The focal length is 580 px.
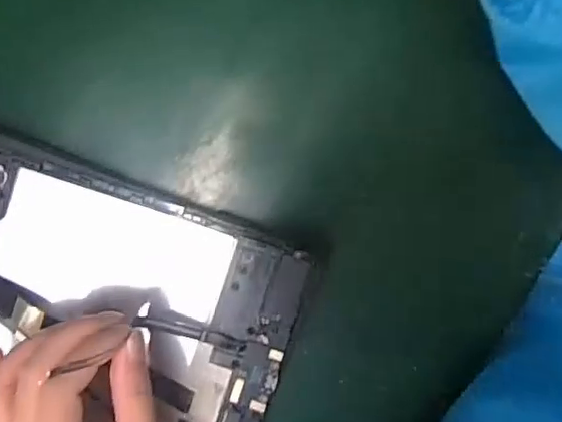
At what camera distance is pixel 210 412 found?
1.081 ft

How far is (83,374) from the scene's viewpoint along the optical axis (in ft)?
0.843

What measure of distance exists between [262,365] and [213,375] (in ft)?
0.093

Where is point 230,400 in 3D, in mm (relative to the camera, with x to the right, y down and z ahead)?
(-30, 106, 329)

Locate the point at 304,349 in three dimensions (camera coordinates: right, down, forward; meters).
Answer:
(0.013, 0.088, 0.381)

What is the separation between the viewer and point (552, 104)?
1.015ft

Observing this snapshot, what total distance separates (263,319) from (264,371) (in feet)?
0.097

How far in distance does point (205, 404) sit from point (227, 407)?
0.041ft

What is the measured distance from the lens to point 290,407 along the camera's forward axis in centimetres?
37.5

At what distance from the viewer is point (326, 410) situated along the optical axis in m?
0.374

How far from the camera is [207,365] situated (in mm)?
329

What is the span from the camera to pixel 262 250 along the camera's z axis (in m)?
0.323

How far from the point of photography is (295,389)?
1.237ft

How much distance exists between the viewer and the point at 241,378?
32.9 centimetres

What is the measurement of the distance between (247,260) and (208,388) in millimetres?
76

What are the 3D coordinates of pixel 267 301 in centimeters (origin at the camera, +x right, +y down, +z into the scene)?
(-0.9, 5.0, 32.7)

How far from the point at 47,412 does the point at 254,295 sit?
0.402 ft
